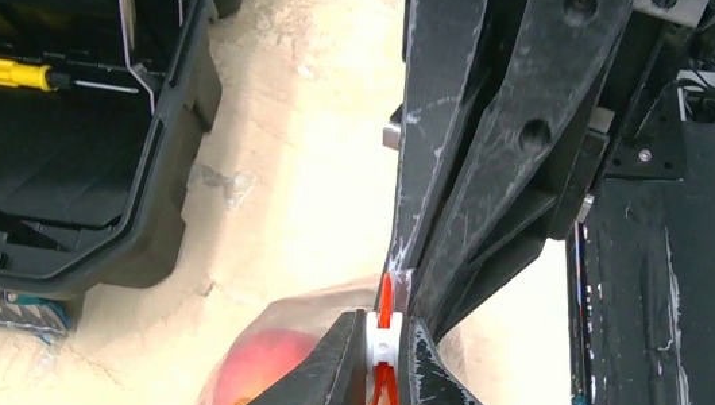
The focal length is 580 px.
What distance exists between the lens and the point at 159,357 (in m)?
0.40

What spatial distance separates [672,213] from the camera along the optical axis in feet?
1.36

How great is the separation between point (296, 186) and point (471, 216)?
0.30 meters

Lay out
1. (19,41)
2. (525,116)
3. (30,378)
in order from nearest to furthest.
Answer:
(525,116), (30,378), (19,41)

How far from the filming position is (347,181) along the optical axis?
0.44 meters

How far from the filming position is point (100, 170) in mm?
450

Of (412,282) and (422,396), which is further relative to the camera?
(412,282)

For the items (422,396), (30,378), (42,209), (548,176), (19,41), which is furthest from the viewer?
(19,41)

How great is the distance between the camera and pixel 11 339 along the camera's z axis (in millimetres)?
409

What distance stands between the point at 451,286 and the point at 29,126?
0.42 m

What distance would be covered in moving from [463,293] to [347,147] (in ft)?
0.96

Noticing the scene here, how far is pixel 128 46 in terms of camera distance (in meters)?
0.34

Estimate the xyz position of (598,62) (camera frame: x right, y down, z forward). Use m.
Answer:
(0.058, -0.033, 0.135)

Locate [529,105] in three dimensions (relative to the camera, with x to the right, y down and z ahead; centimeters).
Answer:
(4.3, -2.4, 14.3)

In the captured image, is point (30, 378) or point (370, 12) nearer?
point (30, 378)

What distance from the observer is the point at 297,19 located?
501 mm

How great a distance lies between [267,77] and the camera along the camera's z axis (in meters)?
0.48

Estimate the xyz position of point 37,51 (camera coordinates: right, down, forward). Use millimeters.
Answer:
(-246, -115, 479)

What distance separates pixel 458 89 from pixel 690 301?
1.100ft

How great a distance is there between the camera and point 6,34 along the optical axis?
0.47m

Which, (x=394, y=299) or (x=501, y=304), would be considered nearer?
(x=394, y=299)

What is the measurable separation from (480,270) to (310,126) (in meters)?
0.30

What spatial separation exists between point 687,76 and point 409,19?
39.6 cm
